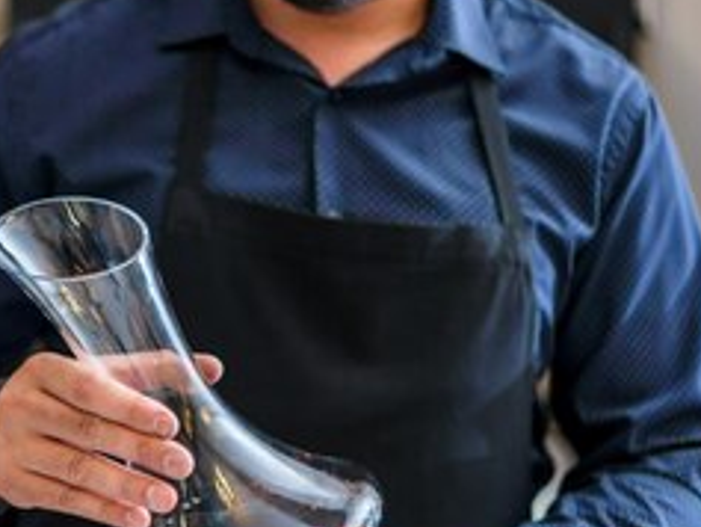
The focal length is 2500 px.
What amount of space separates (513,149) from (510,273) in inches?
4.3

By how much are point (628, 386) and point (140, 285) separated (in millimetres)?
633

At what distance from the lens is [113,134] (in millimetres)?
1795

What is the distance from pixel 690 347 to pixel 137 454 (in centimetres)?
62

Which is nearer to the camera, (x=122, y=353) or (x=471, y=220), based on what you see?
(x=122, y=353)

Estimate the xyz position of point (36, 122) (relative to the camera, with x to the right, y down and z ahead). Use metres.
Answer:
(-0.23, -0.10, 1.80)

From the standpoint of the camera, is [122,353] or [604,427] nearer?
[122,353]

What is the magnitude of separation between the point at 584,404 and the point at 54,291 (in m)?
0.67

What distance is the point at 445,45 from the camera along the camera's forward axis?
180cm

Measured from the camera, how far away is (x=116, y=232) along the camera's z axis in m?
1.31

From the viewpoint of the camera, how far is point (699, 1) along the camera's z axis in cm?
240

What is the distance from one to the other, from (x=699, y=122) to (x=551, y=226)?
654 mm

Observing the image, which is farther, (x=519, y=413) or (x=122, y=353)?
(x=519, y=413)

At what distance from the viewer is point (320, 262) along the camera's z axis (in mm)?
1747

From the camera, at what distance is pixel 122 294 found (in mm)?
1267

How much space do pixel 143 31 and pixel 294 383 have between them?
0.30 metres

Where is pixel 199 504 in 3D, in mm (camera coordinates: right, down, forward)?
(-80, 128, 1328)

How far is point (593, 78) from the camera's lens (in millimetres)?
1851

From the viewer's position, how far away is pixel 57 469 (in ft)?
4.59

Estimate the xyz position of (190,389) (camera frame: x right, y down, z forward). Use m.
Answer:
(-0.08, 0.07, 1.31)

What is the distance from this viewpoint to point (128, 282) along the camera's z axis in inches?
49.7
